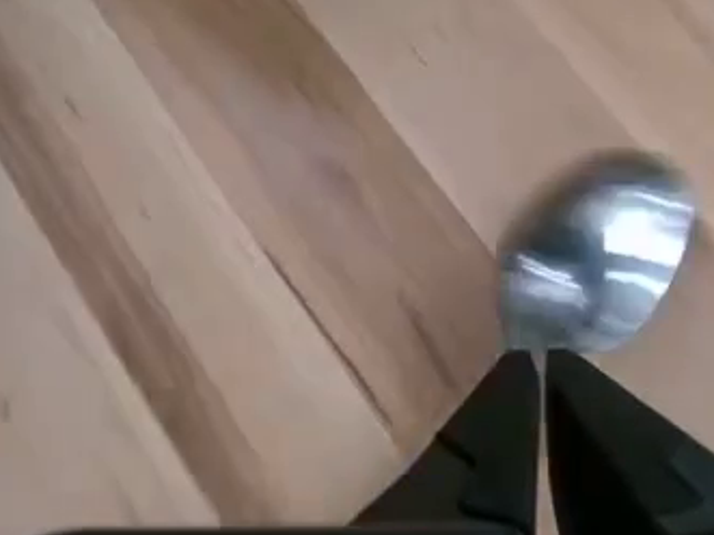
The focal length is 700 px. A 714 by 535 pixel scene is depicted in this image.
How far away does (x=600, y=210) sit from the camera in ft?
0.513

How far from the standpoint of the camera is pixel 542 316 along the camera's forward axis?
15.7cm

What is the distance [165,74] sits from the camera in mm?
194

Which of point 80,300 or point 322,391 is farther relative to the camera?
point 80,300

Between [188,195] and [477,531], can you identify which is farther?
[188,195]

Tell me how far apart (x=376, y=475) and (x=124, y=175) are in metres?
0.100

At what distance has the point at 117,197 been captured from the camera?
0.628 feet

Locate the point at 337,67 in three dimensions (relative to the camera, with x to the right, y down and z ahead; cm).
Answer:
(-0.4, -5.1, 18.1)

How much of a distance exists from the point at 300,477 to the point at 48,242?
9.0cm

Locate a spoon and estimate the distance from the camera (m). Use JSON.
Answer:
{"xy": [600, 270], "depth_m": 0.154}

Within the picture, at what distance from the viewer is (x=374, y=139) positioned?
17.6cm

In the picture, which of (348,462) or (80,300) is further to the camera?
(80,300)

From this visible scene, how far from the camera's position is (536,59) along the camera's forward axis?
0.168 m

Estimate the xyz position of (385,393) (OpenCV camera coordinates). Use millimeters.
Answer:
(7, 29, 165)

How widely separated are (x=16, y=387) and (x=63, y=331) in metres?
0.018

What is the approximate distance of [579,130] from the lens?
16.3 cm

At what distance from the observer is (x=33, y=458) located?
18.6 centimetres

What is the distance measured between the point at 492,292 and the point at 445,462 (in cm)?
9.8
